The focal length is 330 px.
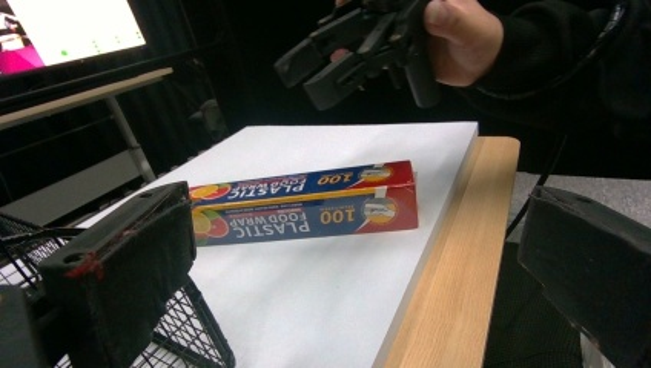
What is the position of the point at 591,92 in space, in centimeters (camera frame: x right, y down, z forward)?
(25.5, -8.8, 31.6)

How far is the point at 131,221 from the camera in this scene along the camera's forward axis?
0.068m

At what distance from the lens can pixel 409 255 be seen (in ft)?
1.000

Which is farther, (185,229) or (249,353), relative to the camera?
(249,353)

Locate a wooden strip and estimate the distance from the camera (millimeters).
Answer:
(452, 253), 303 millimeters

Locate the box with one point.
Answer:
(307,207)

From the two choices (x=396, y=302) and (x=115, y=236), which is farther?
(x=396, y=302)

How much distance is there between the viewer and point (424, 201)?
1.226 feet

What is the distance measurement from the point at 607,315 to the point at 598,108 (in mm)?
345

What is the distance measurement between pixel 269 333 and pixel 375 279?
0.097 meters

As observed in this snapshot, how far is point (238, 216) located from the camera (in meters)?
0.358

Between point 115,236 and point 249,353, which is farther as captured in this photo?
point 249,353

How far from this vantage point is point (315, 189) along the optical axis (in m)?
0.338

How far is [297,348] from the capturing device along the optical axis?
9.55 inches

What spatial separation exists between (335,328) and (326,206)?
0.395 ft

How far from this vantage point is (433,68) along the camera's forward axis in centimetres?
30.1

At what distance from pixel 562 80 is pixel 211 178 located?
1.597ft

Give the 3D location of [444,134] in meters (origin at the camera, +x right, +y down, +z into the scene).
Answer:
(0.187, -0.079, 0.525)

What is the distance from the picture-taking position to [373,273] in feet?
0.963
